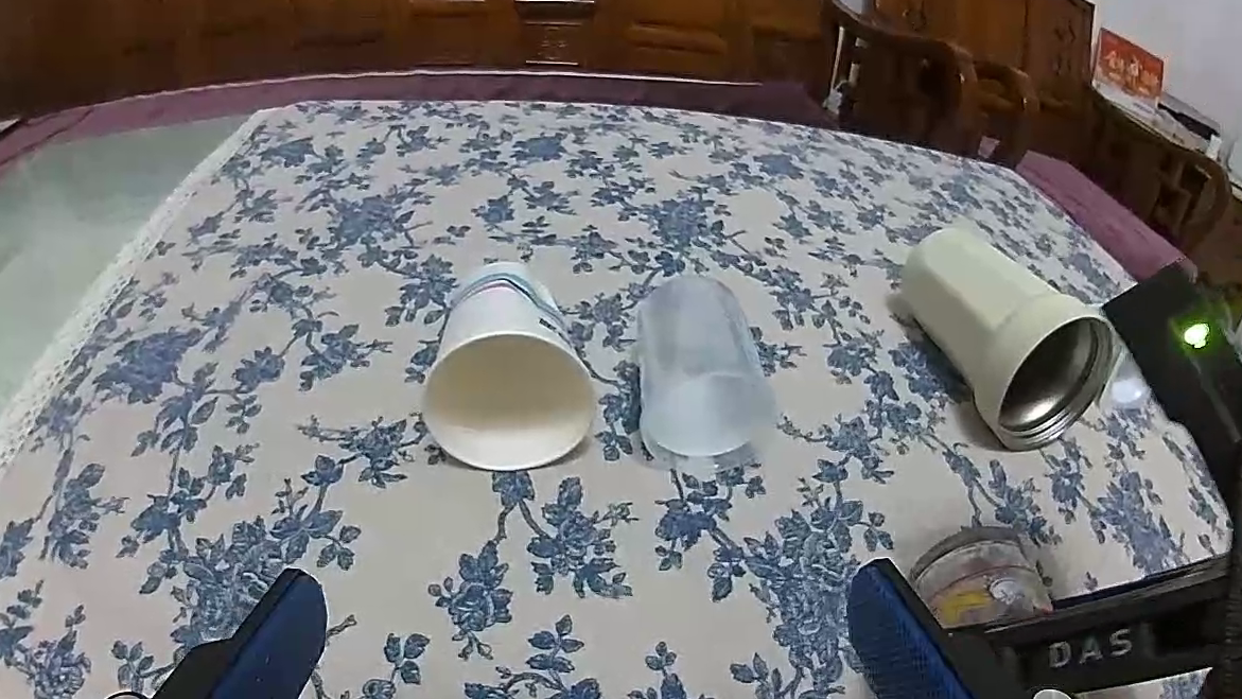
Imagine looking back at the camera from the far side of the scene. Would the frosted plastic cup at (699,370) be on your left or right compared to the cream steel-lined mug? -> Right.
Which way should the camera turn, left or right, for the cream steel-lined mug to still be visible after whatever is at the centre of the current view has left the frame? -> Right.
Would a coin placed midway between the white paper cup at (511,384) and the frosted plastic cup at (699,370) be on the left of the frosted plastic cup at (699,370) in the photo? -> Yes.
